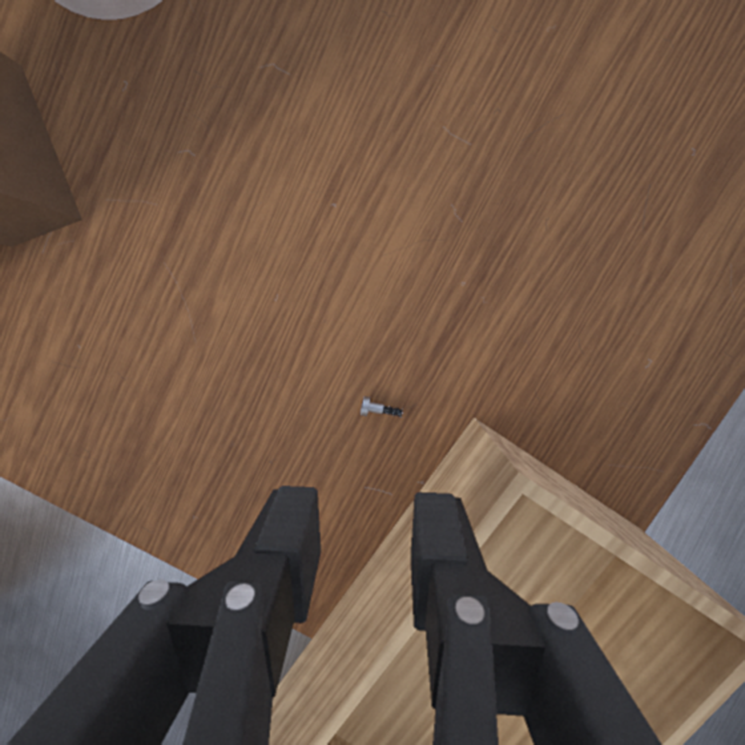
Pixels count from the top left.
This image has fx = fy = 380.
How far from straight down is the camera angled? 8 degrees
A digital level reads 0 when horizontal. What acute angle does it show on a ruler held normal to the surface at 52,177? 0 degrees
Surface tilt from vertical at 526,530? 90 degrees
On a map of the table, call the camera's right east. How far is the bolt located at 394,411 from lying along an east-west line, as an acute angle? 10 degrees
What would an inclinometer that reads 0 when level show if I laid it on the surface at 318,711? 90 degrees
